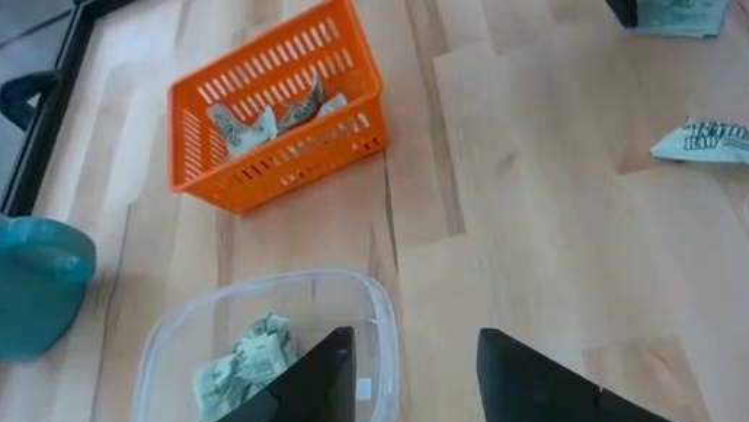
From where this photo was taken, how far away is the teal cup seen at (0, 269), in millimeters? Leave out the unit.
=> 310
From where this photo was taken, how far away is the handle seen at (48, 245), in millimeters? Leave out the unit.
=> 316
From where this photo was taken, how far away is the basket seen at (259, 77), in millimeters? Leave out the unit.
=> 361
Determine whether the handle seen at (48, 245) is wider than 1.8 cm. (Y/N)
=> Y
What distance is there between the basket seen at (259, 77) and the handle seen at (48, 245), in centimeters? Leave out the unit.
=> 19.1
